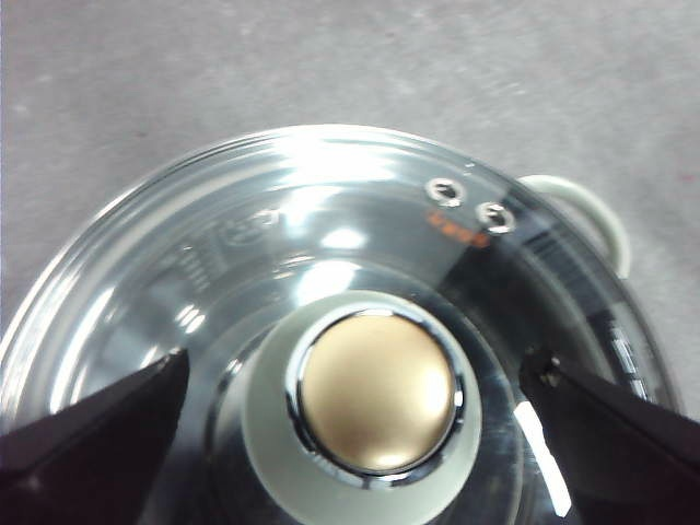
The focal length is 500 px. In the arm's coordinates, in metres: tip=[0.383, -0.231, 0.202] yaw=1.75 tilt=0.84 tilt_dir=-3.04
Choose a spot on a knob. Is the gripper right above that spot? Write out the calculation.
Knob: at (375, 410)
Where the gripper would land: (357, 363)
Error right in the picture: about 0.004 m
Error up in the picture: about -0.013 m
Picture right, in the arm's axes = (cos(yaw), sin(yaw)) = (cos(1.75), sin(1.75)) = (-0.178, 0.984)
Picture up, in the arm's axes = (-sin(yaw), cos(yaw)) = (-0.984, -0.178)
Move = error right * picture right + error up * picture up = 0.004 * (-0.178, 0.984) + (-0.013) * (-0.984, -0.178) = (0.012, 0.006) m
Target = tip + move = (0.383, -0.231) + (0.012, 0.006) = (0.395, -0.225) m
Length of the move = sqrt(0.012^2 + 0.006^2) = 0.013 m
Lined up (within 0.02 m)? 0.013 < 0.02, so yes
